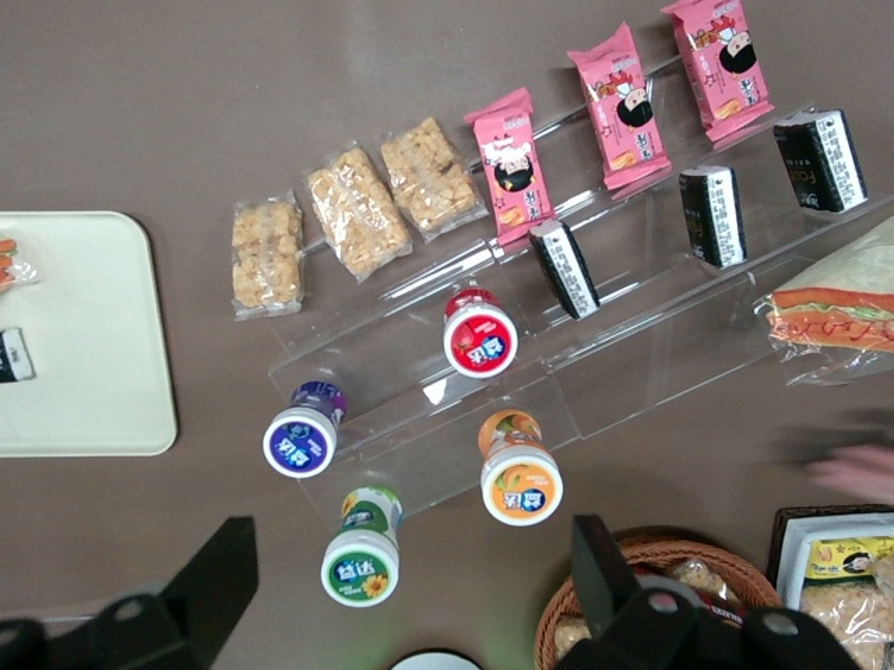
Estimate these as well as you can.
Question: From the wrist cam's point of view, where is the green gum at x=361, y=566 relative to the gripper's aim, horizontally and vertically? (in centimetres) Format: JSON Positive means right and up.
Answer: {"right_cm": -5.6, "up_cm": -13.7}

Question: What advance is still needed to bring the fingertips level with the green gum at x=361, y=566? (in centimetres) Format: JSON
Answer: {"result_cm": 20.7}

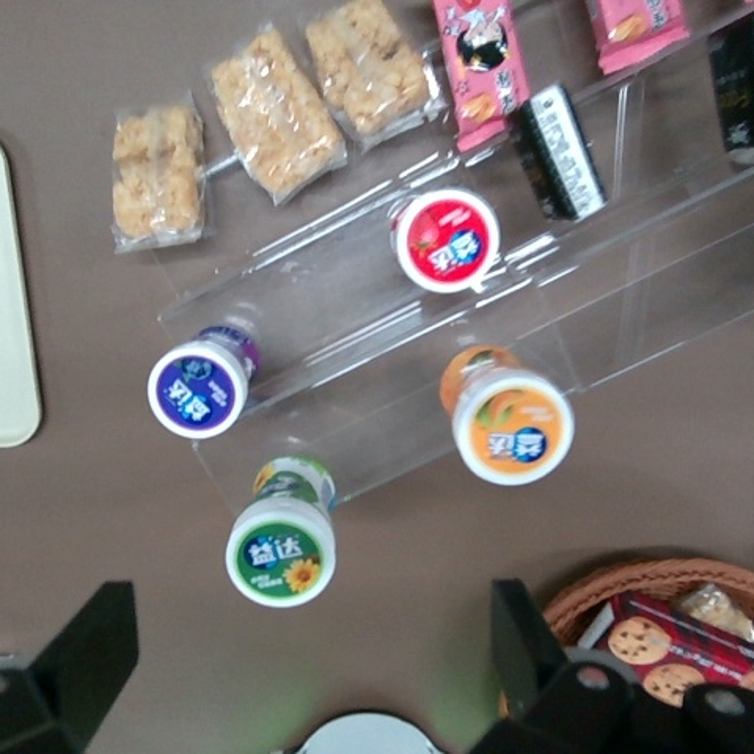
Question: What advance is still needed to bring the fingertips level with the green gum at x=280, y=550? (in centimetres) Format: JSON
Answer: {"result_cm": 14.0}

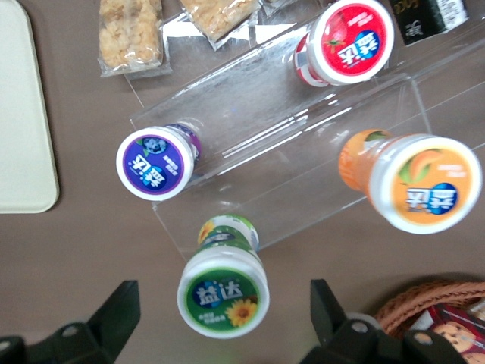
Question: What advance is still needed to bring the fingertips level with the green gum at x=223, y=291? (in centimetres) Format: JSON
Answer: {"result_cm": 1.2}

